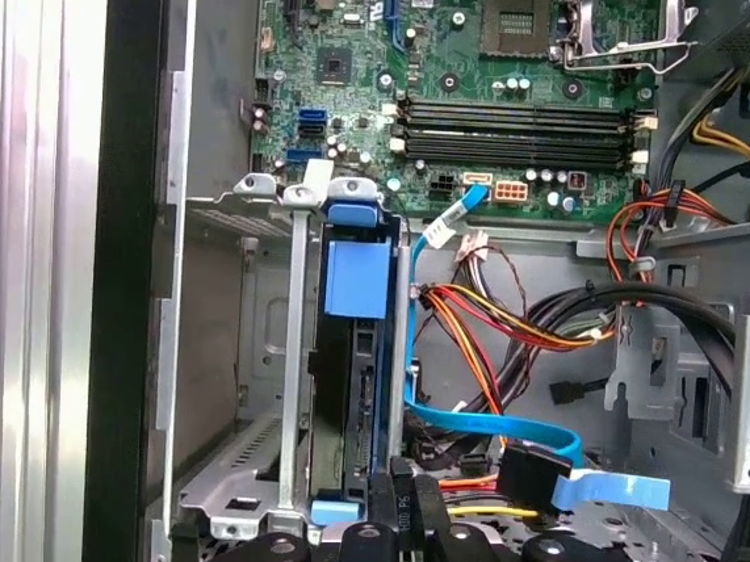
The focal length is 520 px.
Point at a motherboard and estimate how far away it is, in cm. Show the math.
Pixel: (430, 83)
Opposite edges: (257, 89), (653, 101)
Size in the image = √((653 - 257)² + (101 - 89)²) = 396 px
Actual size ≈ 24.3 cm
Depth = focal length · actual size / size in the image = 520 · 24.3 / 396 = 31.9 cm
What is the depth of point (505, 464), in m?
0.130
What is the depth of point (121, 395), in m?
0.170
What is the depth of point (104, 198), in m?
0.169
